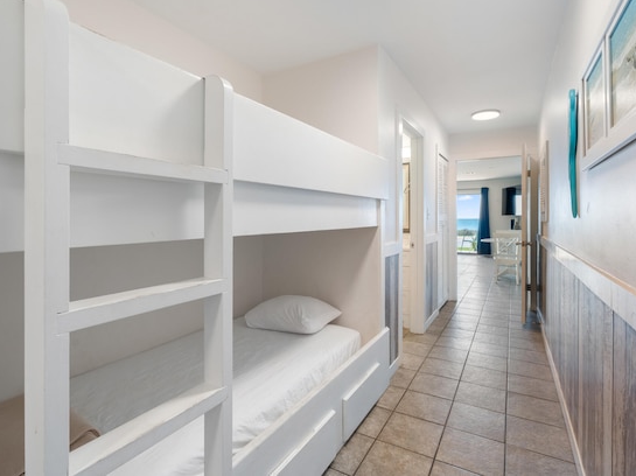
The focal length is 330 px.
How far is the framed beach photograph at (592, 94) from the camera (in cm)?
127.5
